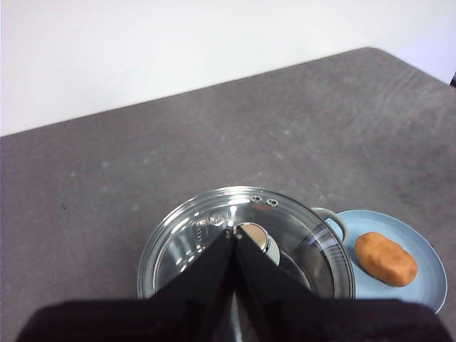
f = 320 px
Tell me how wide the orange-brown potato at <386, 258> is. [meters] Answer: Approximately 0.061 meters.
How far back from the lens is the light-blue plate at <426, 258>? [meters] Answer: Approximately 0.519 meters.
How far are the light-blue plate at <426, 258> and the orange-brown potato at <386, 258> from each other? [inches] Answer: Approximately 4.0 inches.
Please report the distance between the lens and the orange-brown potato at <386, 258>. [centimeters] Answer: Approximately 46.9 centimeters.
